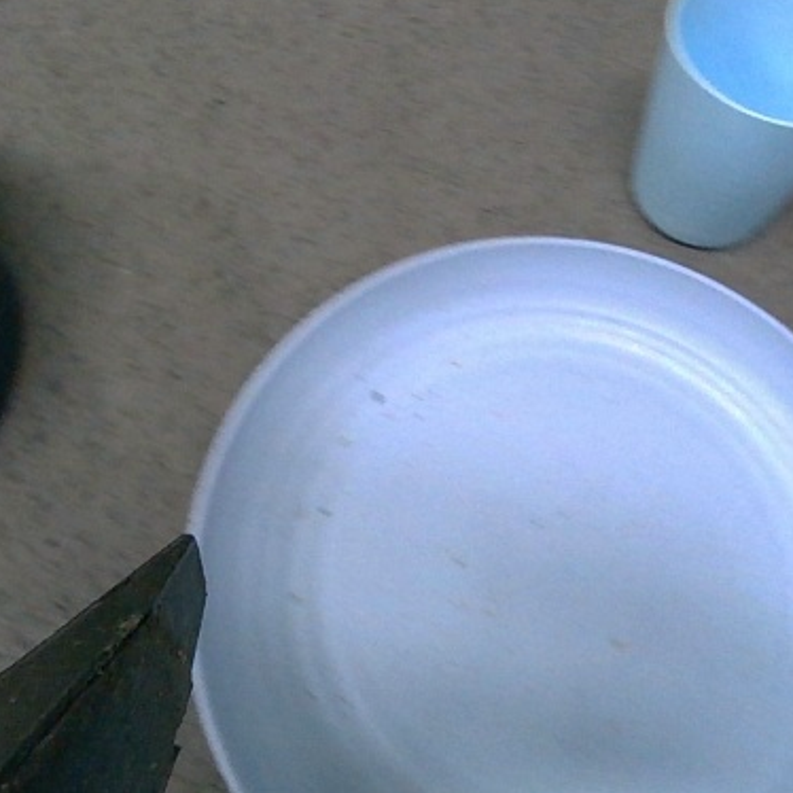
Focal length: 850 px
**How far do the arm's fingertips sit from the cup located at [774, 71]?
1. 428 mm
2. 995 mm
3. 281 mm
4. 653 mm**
3

